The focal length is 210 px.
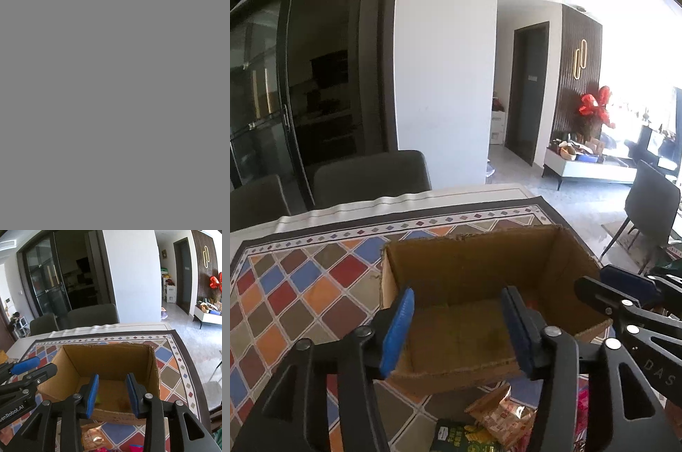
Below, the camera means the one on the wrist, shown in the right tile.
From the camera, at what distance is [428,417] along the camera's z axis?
0.191m

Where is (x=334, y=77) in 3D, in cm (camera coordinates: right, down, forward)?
(-177.3, -221.7, 221.0)

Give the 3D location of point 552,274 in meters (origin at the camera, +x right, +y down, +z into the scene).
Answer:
(0.146, 0.072, 0.292)

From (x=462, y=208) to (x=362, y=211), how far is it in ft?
0.902

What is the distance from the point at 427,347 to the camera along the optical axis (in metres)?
0.268

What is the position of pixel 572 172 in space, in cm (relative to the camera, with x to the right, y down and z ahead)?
(129.9, -61.6, 209.5)

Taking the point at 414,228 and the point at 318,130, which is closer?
the point at 414,228

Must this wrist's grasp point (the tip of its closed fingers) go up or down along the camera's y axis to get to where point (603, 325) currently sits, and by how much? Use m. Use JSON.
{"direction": "down", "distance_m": 0.052}

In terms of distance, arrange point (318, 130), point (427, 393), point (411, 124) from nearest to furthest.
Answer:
point (427, 393)
point (411, 124)
point (318, 130)

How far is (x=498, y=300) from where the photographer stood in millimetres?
334

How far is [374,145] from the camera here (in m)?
1.353

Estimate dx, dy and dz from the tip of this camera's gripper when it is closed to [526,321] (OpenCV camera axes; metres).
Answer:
(0.030, 0.000, -0.045)

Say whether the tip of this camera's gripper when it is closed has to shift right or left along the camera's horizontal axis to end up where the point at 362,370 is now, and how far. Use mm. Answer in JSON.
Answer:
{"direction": "left", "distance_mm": 32}

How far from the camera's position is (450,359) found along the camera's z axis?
0.255m

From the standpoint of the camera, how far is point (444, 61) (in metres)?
0.965

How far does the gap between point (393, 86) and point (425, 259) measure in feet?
3.793

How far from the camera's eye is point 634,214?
103.9 centimetres

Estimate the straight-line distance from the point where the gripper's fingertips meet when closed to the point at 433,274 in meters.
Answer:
0.147

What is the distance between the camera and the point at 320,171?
1.804ft

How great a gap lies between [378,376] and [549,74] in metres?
2.835

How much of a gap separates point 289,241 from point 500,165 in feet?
8.707

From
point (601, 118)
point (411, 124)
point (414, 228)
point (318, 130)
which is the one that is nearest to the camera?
point (414, 228)

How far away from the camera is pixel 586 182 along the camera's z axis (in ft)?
8.064

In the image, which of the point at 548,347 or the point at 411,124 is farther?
the point at 411,124

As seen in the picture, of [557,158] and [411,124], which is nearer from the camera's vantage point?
[411,124]

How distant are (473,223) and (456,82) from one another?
1.013m

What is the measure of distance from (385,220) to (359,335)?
470mm
